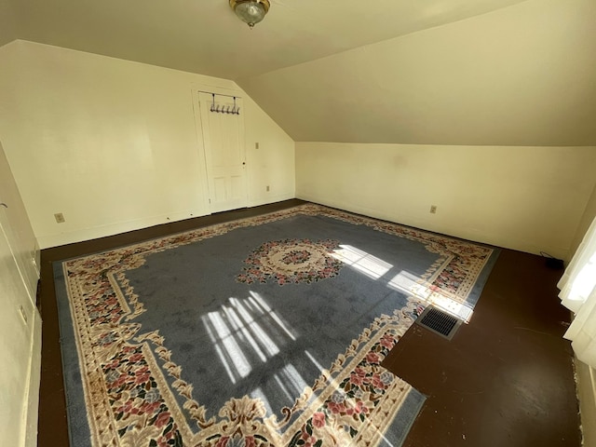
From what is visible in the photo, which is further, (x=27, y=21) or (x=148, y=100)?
(x=148, y=100)

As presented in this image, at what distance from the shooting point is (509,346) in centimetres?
175

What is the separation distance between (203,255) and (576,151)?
431 cm

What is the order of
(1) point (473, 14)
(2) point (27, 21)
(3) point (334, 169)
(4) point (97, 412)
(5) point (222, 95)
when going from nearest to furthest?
(4) point (97, 412)
(1) point (473, 14)
(2) point (27, 21)
(5) point (222, 95)
(3) point (334, 169)

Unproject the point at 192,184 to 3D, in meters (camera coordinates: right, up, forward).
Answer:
(-1.82, 0.67, 4.23)

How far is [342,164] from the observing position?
15.8 feet

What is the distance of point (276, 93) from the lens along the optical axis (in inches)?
159

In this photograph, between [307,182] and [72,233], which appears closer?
[72,233]

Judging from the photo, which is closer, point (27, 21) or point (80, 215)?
point (27, 21)

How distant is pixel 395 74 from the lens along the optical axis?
2.70 metres

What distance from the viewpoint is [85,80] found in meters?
3.01

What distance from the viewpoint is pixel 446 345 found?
1.75 m

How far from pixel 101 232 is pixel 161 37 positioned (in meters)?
2.62

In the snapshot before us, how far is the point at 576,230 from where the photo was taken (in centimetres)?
273

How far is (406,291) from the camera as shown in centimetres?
234

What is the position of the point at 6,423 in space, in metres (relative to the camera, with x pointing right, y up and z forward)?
(-1.17, -0.81, 0.99)

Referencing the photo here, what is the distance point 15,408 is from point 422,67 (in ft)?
12.3

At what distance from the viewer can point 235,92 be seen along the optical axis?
4340mm

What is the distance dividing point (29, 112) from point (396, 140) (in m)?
4.72

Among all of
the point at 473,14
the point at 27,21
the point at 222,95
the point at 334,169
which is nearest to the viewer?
the point at 473,14

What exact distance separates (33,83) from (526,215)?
596 centimetres

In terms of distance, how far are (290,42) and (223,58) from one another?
42.4 inches

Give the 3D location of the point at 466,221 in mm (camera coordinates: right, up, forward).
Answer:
(2400, 33, 3514)
